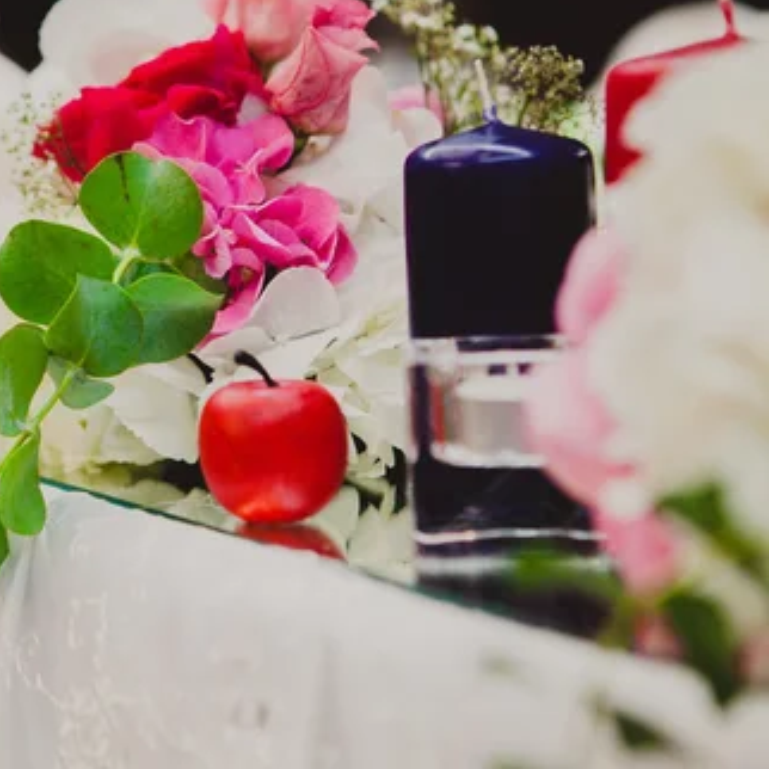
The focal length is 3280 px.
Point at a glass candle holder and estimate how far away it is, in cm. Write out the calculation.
Position in the image: (483, 450)
Edge pixels: (457, 337), (507, 548)
Apparent size = √((507 − 457)² + (548 − 337)²) = 217 px
True size ≈ 5.7 cm
Distance = focal length × true size / apparent size = 3280 × 5.7 / 217 = 86.2 cm
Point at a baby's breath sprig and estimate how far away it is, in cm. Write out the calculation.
Position in the image: (469, 44)
Edge pixels: (371, 1), (581, 120)
Apparent size = √((581 − 371)² + (120 − 1)²) = 241 px
True size ≈ 7.6 cm
Distance = focal length × true size / apparent size = 3280 × 7.6 / 241 = 103.4 cm
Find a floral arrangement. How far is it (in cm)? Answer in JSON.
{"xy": [173, 259], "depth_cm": 99.9}
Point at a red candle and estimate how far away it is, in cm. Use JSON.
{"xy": [650, 75], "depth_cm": 90.8}
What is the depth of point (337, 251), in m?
1.011
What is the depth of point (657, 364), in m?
0.735
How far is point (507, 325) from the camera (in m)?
0.894
